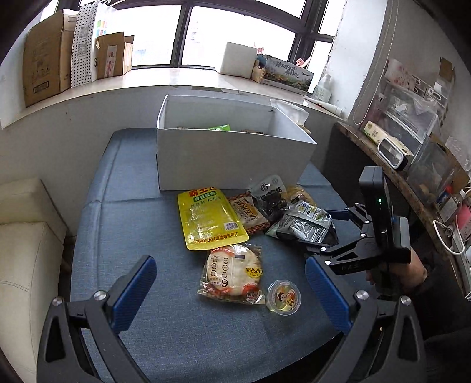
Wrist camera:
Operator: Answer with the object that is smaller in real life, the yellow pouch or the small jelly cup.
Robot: The small jelly cup
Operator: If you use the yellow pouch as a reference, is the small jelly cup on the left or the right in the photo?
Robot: Right
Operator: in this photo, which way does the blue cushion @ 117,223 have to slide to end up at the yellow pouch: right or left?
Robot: Right
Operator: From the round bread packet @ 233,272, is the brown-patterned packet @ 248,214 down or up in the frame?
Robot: Up
